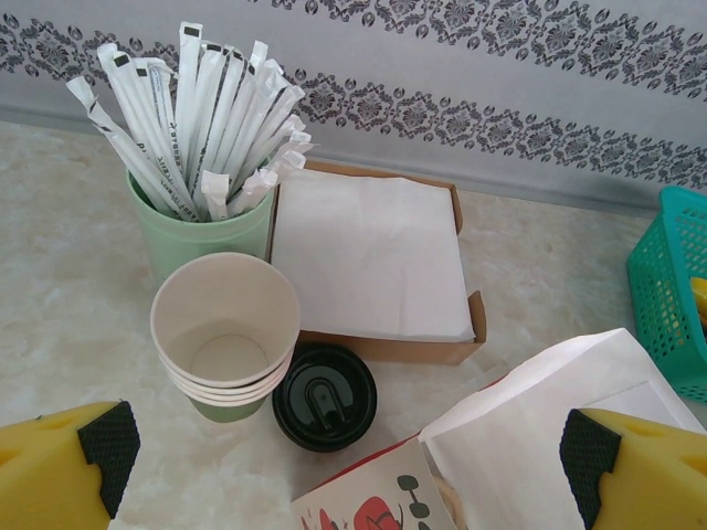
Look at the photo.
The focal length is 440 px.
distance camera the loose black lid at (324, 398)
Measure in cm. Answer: Maybe 38.6 centimetres.
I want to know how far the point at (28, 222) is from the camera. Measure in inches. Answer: The camera is 17.1 inches from the point at (28, 222).
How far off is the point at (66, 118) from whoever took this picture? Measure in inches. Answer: Maybe 20.6 inches.
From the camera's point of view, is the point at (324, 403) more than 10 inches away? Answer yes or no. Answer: yes
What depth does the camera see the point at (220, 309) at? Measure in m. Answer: That's 0.329 metres.
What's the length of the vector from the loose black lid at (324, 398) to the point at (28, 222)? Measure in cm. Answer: I get 34.6 centimetres.
